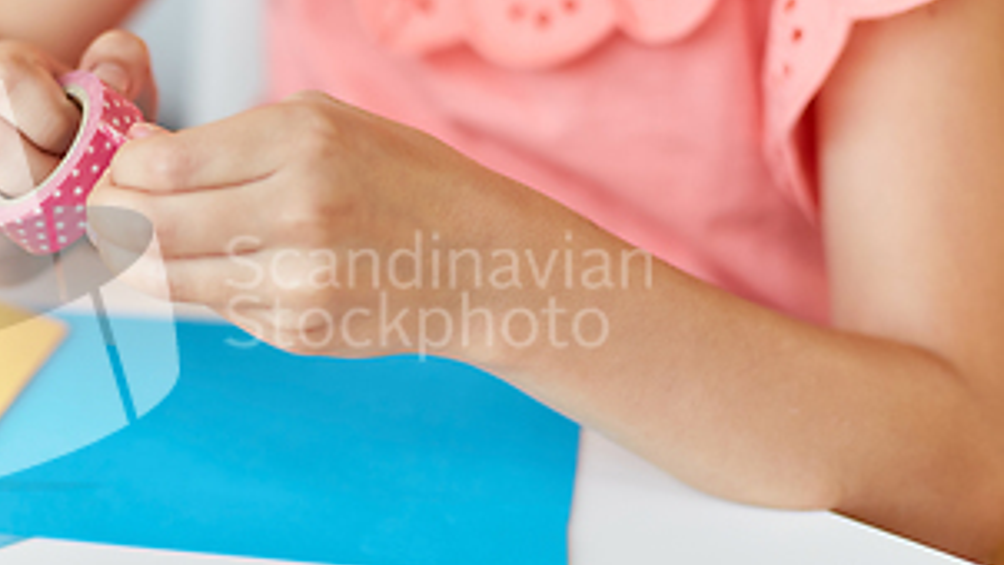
Query: Please compute the straight-line distance between the washi tape @ (68, 177) and the colored construction paper @ (290, 466). [cm] A rough figure will do.
Result: 11 cm
Query: Report the point-to-point distance between pixel (280, 277) and pixel (713, 493). [cm] A rough figure will do.
Result: 14 cm
Query: How far is the colored construction paper @ (290, 466) from me, looking through this camera (cm)? A rough figure will do.
Result: 64 cm
Query: Please tell me the depth of pixel (280, 277) as seen from the camera. [cm] A rough figure will do.
Result: 58 cm
Query: Tell me how far into the scene the washi tape @ (68, 177) sits, measured from the camera. [cm] A rough figure will do.
Result: 59 cm
Query: What is the true 3D distance from pixel (108, 490) to pixel (141, 350) (cm)? A rough figure will do.
Result: 6 cm
